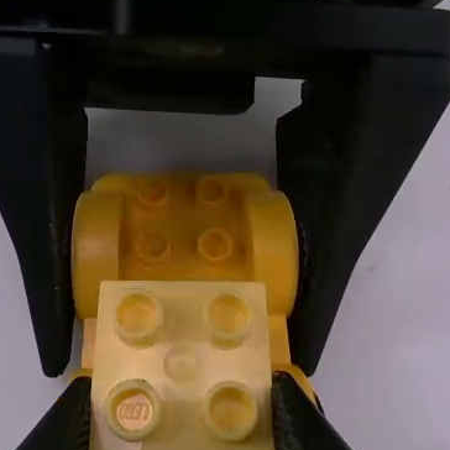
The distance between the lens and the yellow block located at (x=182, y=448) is 3 inches.
